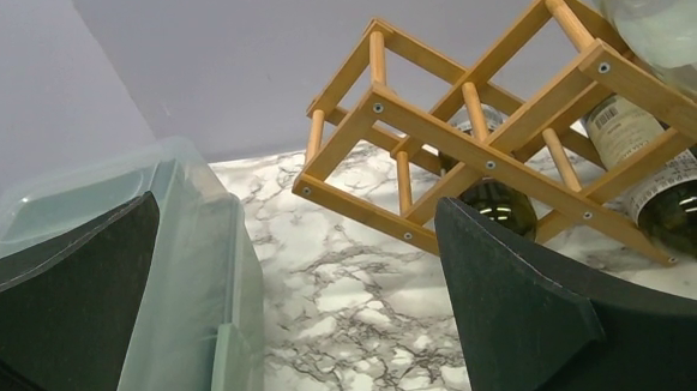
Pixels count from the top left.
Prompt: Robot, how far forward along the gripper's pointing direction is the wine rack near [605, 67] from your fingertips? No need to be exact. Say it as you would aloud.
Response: sixteen centimetres

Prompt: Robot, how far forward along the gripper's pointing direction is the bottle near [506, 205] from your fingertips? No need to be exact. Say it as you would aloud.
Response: fourteen centimetres

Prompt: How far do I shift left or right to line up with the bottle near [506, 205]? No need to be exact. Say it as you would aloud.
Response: seventeen centimetres right

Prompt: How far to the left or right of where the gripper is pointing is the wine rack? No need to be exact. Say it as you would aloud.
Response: twenty centimetres right

